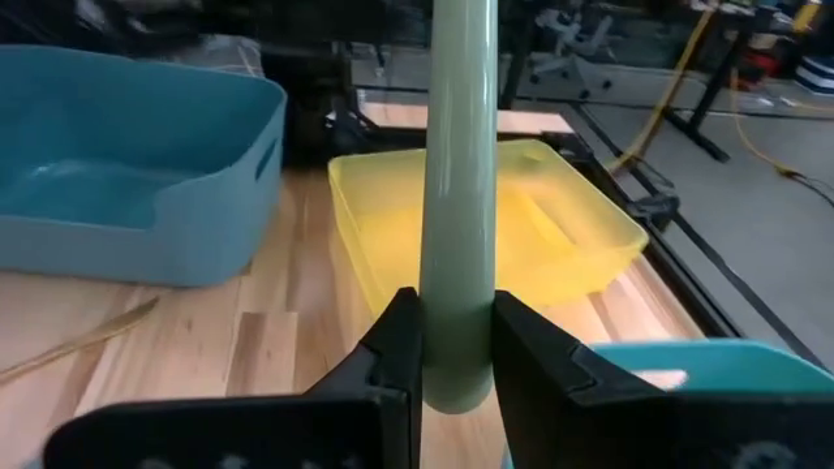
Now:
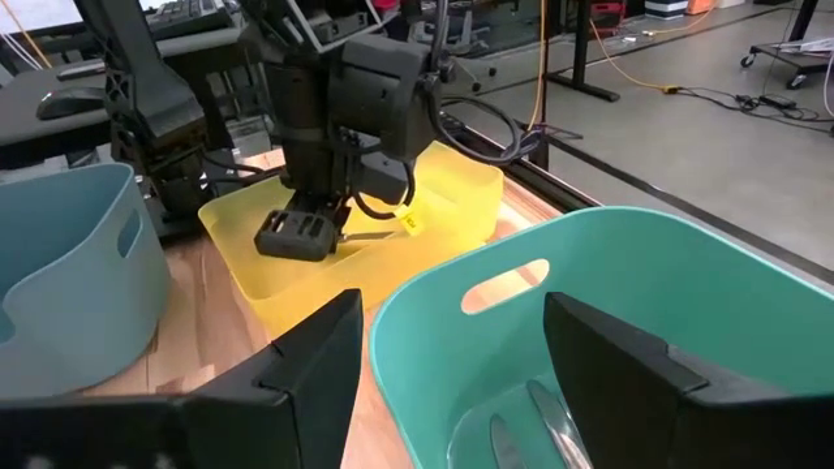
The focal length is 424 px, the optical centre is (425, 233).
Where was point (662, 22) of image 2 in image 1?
[809, 96]
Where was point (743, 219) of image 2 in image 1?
[810, 336]
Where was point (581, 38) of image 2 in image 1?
[716, 83]
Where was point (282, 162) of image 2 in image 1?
[402, 124]
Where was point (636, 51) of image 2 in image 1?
[767, 117]
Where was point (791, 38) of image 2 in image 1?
out of view
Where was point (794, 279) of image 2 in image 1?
out of view
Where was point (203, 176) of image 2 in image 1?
[332, 116]
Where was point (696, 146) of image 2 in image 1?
[790, 241]
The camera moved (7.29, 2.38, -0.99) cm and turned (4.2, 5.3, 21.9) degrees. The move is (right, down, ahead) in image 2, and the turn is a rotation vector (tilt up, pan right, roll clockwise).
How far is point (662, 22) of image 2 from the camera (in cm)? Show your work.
In image 1: (809, 96)
Lens distortion: small
Without the rotation = (809, 96) rotated by (-4.2, -5.3, -21.9) degrees = (670, 24)
Shift in x = 670 - 662 = 8 px, too small to triangulate
Estimated depth ≈ 418.3 cm
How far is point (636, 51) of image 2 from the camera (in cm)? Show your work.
In image 1: (767, 117)
Lens distortion: small
Without the rotation = (767, 117) rotated by (-4.2, -5.3, -21.9) degrees = (645, 54)
Shift in x = 645 - 636 = 9 px, too small to triangulate
Estimated depth ≈ 368.3 cm
